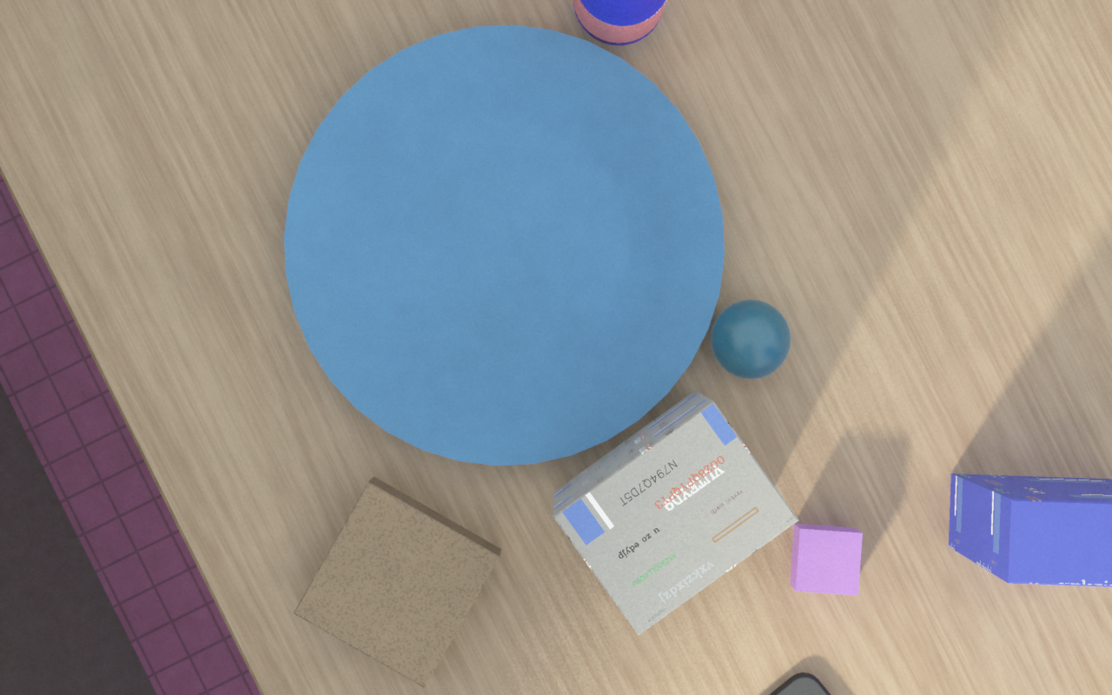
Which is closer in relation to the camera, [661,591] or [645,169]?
[661,591]

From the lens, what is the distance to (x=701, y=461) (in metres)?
1.182

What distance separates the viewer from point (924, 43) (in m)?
1.340

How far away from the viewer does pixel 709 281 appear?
1320mm

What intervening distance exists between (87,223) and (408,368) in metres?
0.192

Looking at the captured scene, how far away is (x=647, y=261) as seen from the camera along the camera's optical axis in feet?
4.380

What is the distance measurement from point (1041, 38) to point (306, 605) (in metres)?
0.499

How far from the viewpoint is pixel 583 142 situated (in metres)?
1.336

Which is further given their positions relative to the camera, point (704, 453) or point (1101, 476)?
point (1101, 476)

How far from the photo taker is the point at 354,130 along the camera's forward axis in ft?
4.343

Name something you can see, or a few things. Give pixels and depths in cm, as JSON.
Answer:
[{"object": "plate", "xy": [504, 245], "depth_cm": 133.9}]

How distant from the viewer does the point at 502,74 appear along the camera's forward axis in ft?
4.355

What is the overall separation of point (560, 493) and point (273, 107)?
10.38 inches

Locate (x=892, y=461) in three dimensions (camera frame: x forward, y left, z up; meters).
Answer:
(1.344, -0.183, -0.062)

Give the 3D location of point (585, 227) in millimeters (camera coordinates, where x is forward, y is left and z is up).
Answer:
(1338, -16, 65)

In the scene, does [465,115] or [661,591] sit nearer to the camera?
[661,591]

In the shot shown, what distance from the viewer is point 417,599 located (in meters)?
1.304

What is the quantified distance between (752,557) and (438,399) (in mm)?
191
